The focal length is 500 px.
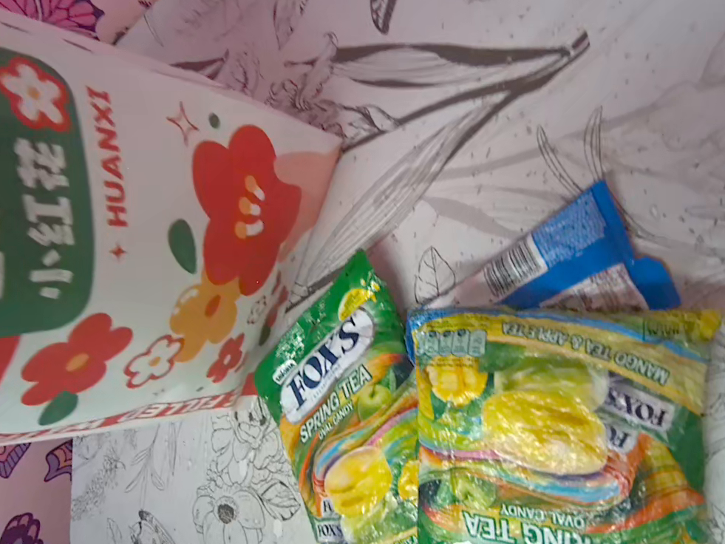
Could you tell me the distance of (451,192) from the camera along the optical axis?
302 mm

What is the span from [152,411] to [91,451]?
0.36 m

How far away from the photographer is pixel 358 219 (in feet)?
1.15

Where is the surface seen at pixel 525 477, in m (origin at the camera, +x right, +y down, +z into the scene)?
(0.070, 0.083, 0.206)

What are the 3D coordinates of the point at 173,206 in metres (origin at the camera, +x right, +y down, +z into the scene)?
(-0.085, -0.027, 0.233)

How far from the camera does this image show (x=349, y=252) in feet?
1.16

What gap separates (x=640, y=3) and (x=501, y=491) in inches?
8.89

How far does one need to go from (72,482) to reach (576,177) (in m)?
0.65

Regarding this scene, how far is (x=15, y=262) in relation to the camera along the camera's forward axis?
17.1 cm

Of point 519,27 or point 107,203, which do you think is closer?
point 107,203

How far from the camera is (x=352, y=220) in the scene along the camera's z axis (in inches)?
13.97

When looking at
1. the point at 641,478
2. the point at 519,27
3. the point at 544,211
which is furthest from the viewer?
the point at 519,27

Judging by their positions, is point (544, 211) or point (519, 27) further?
point (519, 27)

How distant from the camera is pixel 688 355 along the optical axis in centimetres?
18.8

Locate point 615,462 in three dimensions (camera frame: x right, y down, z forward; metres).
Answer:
(0.099, 0.070, 0.186)

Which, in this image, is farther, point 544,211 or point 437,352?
point 544,211

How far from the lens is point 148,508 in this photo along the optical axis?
489 mm

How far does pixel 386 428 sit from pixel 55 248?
0.17 metres

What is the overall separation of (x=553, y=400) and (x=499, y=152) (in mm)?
141

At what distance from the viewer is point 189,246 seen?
0.24 metres

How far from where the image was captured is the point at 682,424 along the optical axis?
18.4 cm

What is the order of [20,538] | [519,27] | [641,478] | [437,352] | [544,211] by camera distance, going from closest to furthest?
[641,478]
[437,352]
[544,211]
[519,27]
[20,538]
